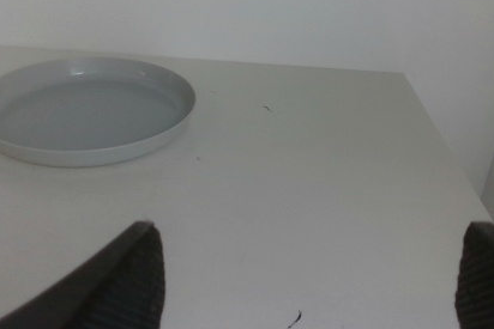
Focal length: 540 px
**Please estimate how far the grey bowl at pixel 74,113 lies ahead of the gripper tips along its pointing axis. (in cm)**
That'd be 36.3 cm.

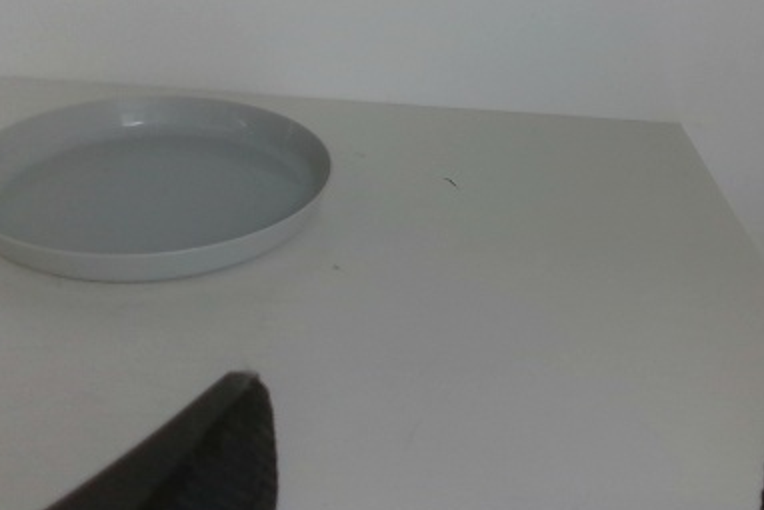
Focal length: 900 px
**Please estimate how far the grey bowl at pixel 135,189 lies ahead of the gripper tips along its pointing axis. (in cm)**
That'd be 36.4 cm.

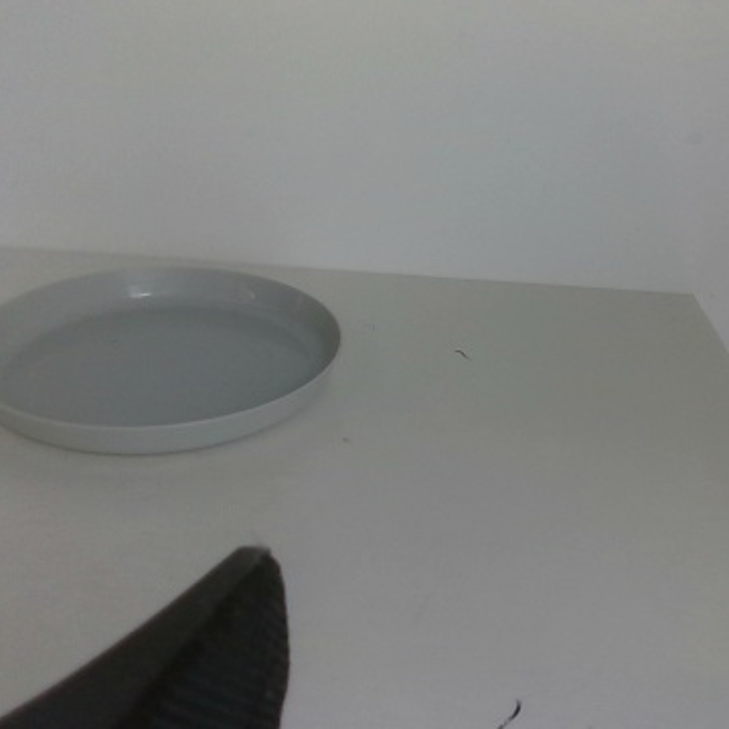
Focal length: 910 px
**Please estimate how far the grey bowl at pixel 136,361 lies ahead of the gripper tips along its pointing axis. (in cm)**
That'd be 36.4 cm.

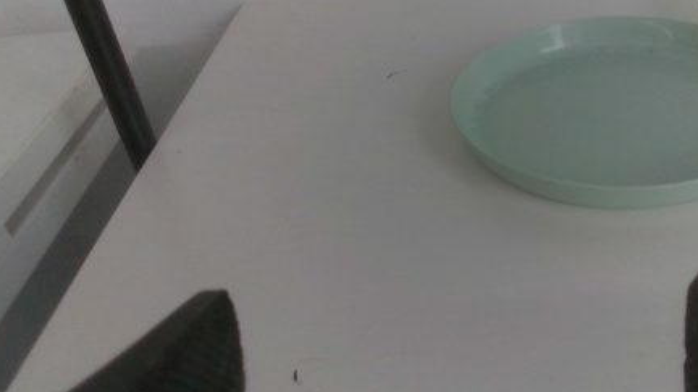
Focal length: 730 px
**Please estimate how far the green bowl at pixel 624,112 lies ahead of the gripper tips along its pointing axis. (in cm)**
That'd be 30.8 cm.

